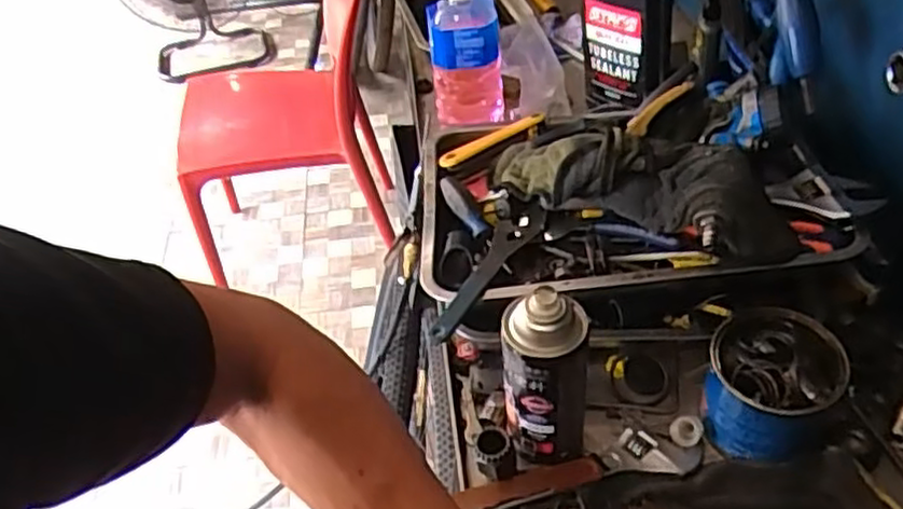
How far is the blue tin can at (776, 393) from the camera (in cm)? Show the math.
Endpoints: (776, 306), (776, 460)
Actual size ~ 12.7 cm
Apparent size = 460 - 306 = 154 px
Focal length ~ 770 px
Distance from the camera = focal length * actual size / apparent size = 770 * 12.7 / 154 = 63.5 cm
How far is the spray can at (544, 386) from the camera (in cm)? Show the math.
Endpoints: (544, 286), (544, 464)
Actual size ~ 14.1 cm
Apparent size = 464 - 286 = 178 px
Distance from the camera = focal length * actual size / apparent size = 770 * 14.1 / 178 = 61.0 cm
